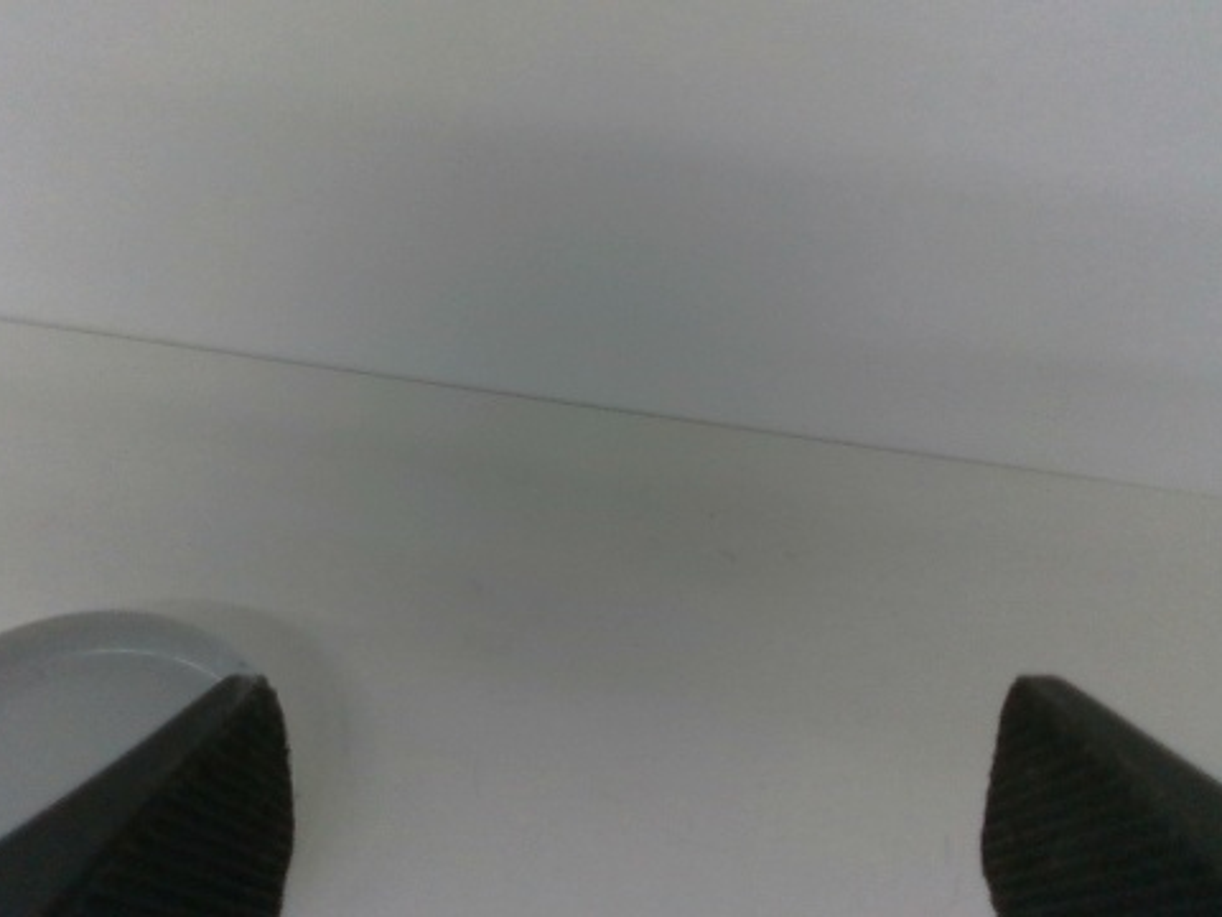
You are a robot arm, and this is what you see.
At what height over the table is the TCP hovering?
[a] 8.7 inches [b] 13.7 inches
b
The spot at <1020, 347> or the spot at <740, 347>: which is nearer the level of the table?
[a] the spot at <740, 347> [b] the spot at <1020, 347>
a
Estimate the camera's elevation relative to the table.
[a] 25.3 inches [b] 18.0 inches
b
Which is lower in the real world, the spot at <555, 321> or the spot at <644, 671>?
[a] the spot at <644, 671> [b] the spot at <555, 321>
a
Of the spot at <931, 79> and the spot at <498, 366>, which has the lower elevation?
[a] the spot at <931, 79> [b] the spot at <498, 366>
b
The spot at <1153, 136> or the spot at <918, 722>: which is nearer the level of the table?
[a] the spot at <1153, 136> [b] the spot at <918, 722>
b
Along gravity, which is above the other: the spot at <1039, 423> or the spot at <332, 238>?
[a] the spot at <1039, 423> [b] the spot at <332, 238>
b
